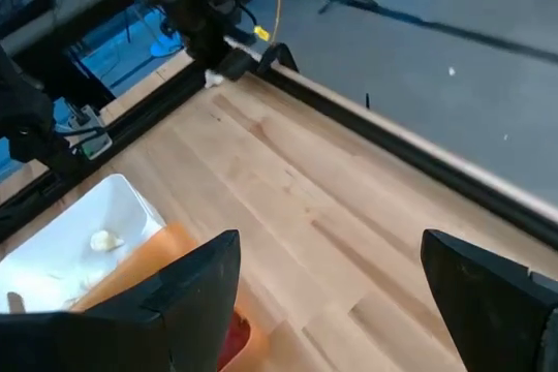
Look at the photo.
Operator: how far left-right is the orange bin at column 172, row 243 relative to the hand
Answer in centimetres.
Robot: 17.6 cm left.
Operator: how far ahead of the gripper tips is the orange bin along its axis
Answer in centimetres.
Robot: Approx. 25.9 cm.
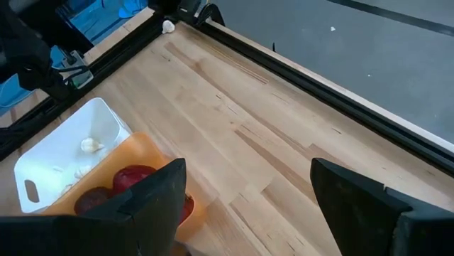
Operator: how far left-right is the orange bin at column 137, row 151 relative to the hand
Answer in centimetres.
Robot: 17.9 cm left.
Operator: how far ahead of the gripper tips is the orange bin along its axis
Answer in centimetres.
Robot: Approx. 27.0 cm.
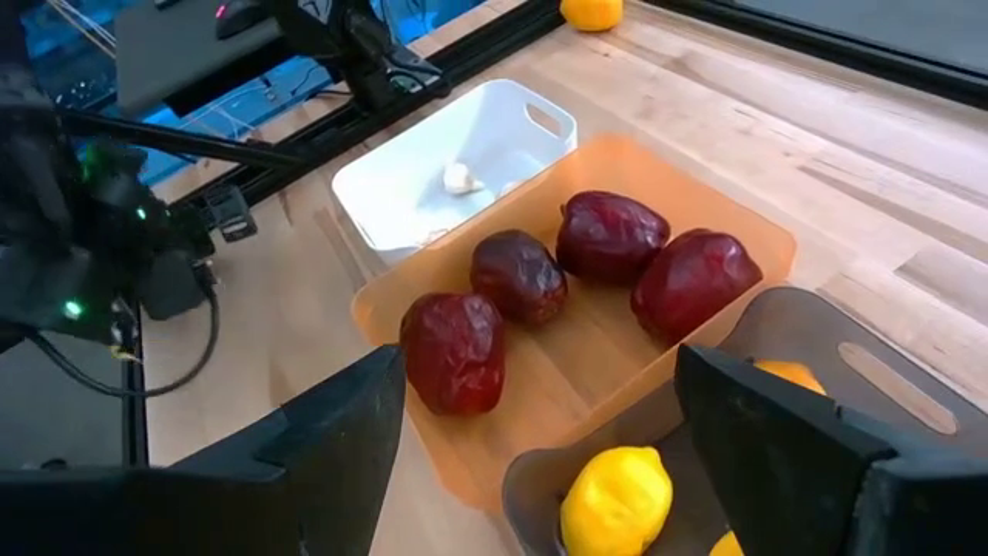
Operator: how far left-right is the orange bin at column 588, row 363 relative to the hand
Answer in centimetres.
Robot: 4.8 cm right.
Operator: how far ahead of the gripper tips is the orange bin along its axis
Answer in centimetres.
Robot: Approx. 22.1 cm.
